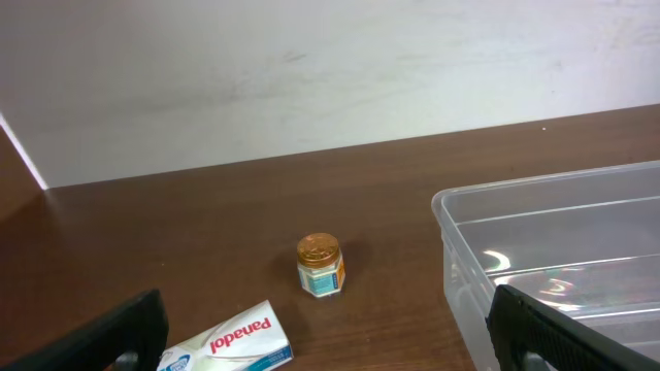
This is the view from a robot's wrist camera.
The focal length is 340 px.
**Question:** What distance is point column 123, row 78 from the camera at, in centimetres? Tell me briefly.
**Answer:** It's roughly 57.2 cm from the lens.

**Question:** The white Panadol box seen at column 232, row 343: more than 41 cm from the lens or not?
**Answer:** no

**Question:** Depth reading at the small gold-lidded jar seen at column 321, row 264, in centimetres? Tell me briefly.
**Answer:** Looks like 30.4 cm.

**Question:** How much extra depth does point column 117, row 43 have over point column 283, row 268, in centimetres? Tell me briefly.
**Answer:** Around 17.8 cm deeper.

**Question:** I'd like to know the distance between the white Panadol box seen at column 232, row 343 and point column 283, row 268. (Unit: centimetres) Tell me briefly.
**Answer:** Somewhere around 11.6 cm.

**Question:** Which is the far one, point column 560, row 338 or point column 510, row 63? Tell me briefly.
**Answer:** Point column 510, row 63 is further away.

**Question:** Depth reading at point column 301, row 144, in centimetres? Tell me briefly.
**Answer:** Estimated at 64.0 cm.

